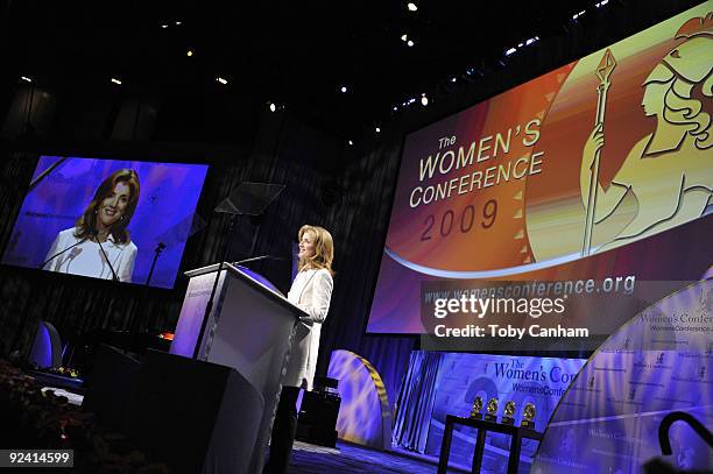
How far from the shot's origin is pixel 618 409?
1647mm

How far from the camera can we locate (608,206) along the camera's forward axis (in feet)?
15.4

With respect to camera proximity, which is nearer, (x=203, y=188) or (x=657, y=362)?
(x=657, y=362)

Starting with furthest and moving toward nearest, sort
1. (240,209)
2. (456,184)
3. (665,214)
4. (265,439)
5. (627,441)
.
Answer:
(456,184) > (665,214) > (240,209) > (265,439) > (627,441)

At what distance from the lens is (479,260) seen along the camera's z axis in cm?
581

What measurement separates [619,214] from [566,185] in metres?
0.64

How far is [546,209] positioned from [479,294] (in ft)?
3.28

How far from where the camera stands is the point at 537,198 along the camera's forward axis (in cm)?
539

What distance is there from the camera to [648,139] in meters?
4.58

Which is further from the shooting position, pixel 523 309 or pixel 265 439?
pixel 523 309

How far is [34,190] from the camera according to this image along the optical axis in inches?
414

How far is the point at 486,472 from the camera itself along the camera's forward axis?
564cm

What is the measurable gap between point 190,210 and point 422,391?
4.63 m

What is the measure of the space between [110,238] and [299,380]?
7.70 m

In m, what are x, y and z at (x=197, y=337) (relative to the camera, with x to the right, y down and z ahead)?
(-0.62, 0.39, 2.37)

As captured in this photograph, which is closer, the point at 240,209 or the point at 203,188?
the point at 240,209

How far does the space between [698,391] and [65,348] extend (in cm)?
896

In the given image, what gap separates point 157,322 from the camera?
30.1 ft

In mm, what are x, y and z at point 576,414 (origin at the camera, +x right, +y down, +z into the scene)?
(635, 512, 1767)

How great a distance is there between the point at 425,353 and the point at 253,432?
4829mm

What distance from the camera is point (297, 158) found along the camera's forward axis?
374 inches

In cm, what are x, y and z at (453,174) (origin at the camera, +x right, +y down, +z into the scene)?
(104, -67, 654)

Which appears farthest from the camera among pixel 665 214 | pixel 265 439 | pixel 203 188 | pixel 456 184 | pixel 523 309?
pixel 203 188
